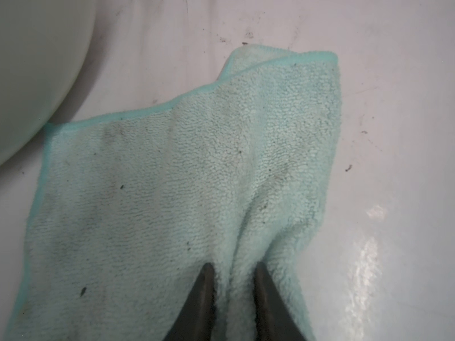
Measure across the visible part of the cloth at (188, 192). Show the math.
Physical size ≈ 17.6 cm
Endpoints: (36, 192), (326, 192)
Size in the image = 326 − 36 = 290 px
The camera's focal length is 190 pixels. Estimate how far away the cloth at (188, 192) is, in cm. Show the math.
Distance from the camera = focal length × physical size ÷ size in the image = 190 × 17.6 ÷ 290 = 11.5 cm
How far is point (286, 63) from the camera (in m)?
0.119
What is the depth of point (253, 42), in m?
0.147
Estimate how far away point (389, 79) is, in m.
0.127
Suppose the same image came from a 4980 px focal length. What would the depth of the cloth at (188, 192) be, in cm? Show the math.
Distance from the camera = focal length × physical size ÷ size in the image = 4980 × 17.6 ÷ 290 = 302.2 cm
